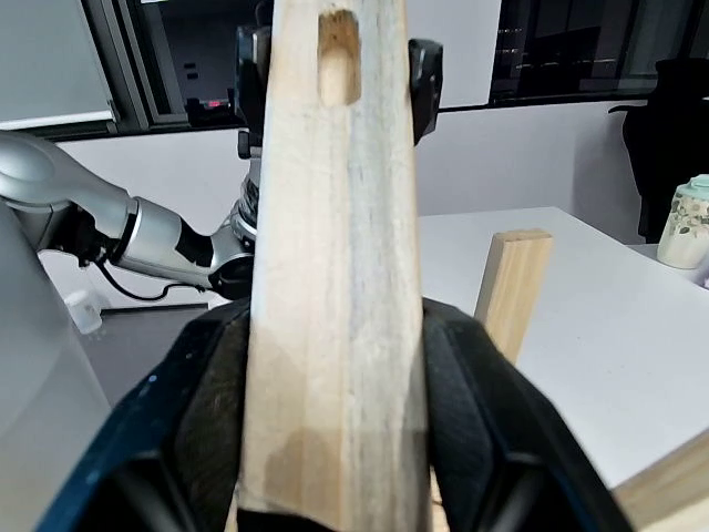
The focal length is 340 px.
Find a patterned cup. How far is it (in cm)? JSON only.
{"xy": [689, 223], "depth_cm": 55.7}
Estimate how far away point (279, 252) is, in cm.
8.1
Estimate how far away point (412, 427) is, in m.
0.07
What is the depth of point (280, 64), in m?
0.10
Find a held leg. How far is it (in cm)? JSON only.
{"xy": [331, 277], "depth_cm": 7.8}
